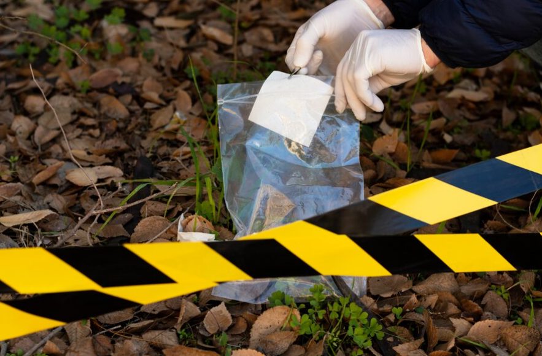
Given point 143,277 and the white latex glove at 377,67, return the one closer to the camera.
Options: point 143,277 | the white latex glove at 377,67
Answer: point 143,277
what's the real distance the white latex glove at 377,67 to the white label on bag at 291,105
Options: 17.7 cm | 11.2 cm
Answer: 11.2 cm
Which is farther out, point 505,95 or point 323,169?
Options: point 323,169 | point 505,95
Answer: point 505,95
Range to the bare twig at 65,138?
Options: 110.2 cm | 220.2 cm | 55.1 cm
Answer: 110.2 cm
Let me know the depth of the white label on bag at 291,105.
Options: 109.1 cm | 221.1 cm
Answer: 109.1 cm
